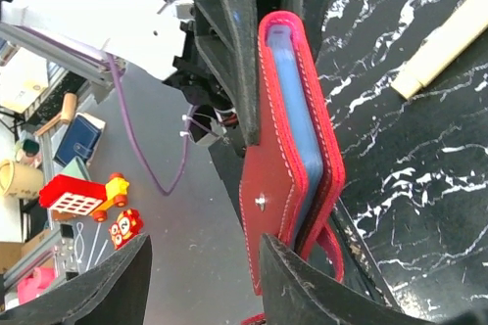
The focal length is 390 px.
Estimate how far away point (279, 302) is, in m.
0.106
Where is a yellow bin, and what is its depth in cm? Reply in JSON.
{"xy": [17, 180], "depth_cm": 234.6}
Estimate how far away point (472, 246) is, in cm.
36.2
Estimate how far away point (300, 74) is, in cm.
13.1
